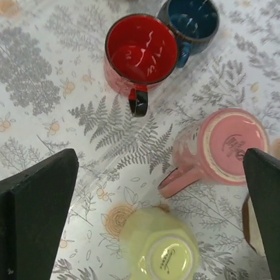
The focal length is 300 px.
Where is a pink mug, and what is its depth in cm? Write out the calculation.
Location: (222, 148)
Opposite edges: (205, 118), (216, 182)
Apparent span = sqrt((216 - 205)**2 + (182 - 118)**2) = 65 px
Actual span ~ 6.9 cm
Distance from the camera = focal length * actual span / apparent span = 300 * 6.9 / 65 = 31.8 cm
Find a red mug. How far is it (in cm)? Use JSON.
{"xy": [141, 52], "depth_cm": 42.0}
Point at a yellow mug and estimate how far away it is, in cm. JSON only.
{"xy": [163, 253], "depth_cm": 29.4}
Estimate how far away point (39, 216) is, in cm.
10.5
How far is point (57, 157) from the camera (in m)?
0.127
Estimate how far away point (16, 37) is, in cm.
41.1
